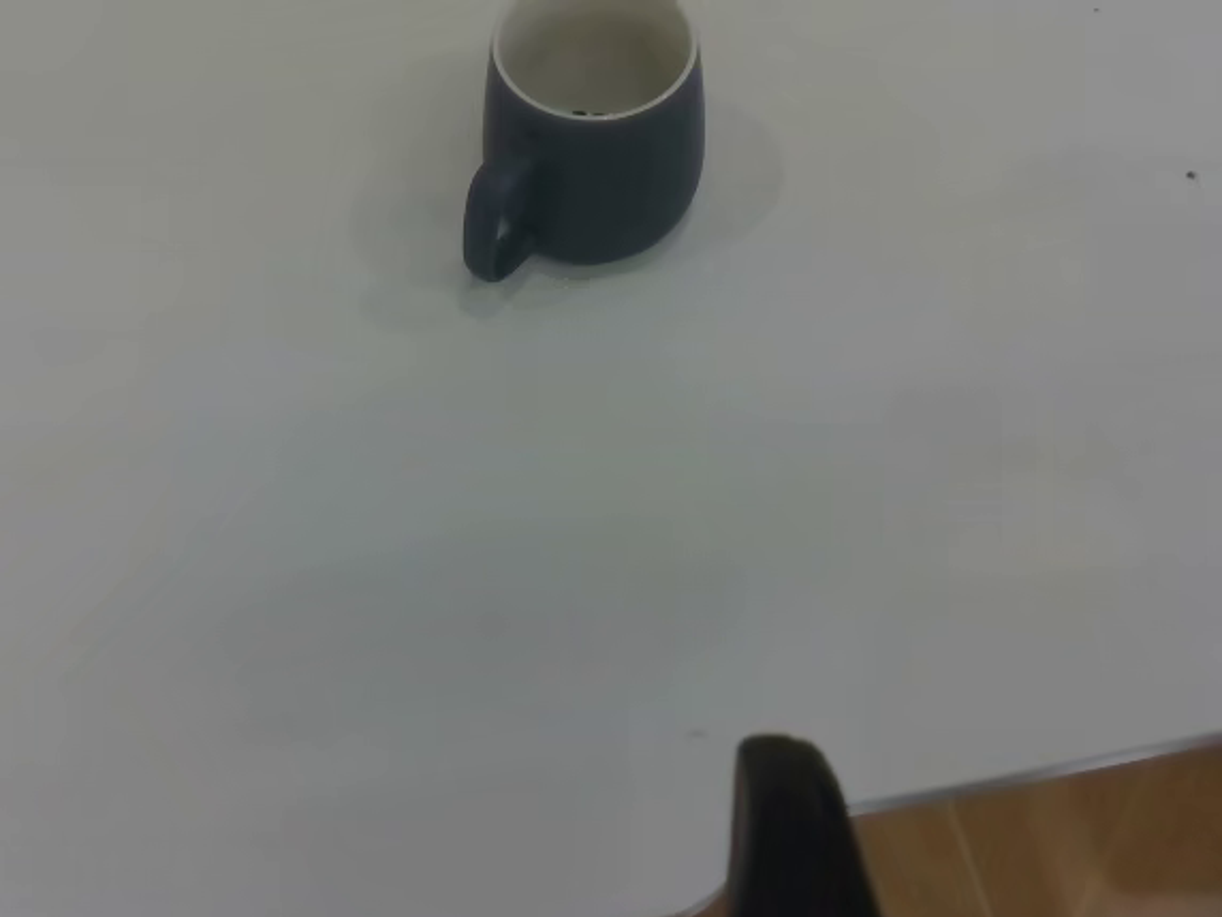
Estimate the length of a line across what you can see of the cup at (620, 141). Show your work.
Real span: about 9.1 cm
Opposite edges: (483, 141), (703, 141)
Apparent span = 703 - 483 = 220 px
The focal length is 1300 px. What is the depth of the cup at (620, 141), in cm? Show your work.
Distance from the camera = focal length * real span / apparent span = 1300 * 9.1 / 220 = 53.8 cm
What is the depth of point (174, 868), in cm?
46.4
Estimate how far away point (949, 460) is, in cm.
52.6
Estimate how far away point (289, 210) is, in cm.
58.6
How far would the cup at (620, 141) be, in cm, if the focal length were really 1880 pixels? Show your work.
Distance from the camera = focal length * real span / apparent span = 1880 * 9.1 / 220 = 77.8 cm
